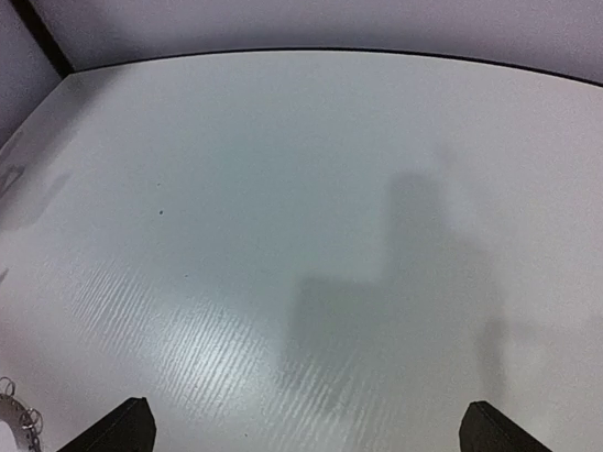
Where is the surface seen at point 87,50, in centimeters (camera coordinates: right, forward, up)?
(-48.8, 70.2, 40.3)

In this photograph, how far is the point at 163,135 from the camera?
43.8 centimetres

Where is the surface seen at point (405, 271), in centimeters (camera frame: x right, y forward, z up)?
(7.5, 26.3, -3.2)

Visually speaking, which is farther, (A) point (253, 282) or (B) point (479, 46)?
(B) point (479, 46)

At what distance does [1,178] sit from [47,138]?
0.381 ft

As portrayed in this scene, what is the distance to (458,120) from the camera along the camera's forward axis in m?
0.339

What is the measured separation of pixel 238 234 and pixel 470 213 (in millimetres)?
192

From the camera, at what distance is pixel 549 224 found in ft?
0.832

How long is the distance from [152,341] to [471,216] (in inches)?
10.70

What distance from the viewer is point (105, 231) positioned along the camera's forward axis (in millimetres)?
365

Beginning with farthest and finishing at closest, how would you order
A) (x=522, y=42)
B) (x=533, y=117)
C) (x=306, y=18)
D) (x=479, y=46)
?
(x=306, y=18) → (x=479, y=46) → (x=522, y=42) → (x=533, y=117)

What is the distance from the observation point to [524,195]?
274mm

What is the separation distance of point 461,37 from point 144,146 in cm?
41.5

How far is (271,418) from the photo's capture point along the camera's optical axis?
0.732 feet

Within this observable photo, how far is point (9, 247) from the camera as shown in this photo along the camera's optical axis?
0.401 meters

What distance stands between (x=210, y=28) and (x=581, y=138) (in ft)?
1.787

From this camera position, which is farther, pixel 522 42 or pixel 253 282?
pixel 522 42

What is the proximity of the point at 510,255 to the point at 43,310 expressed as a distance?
0.435m

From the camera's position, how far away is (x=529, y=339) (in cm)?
21.1

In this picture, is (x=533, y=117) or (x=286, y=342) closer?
(x=286, y=342)

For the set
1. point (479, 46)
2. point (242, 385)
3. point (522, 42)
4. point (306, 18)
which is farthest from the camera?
point (306, 18)

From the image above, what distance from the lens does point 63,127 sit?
55.4cm

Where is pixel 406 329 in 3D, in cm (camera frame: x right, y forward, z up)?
(7.0, 23.8, -6.9)
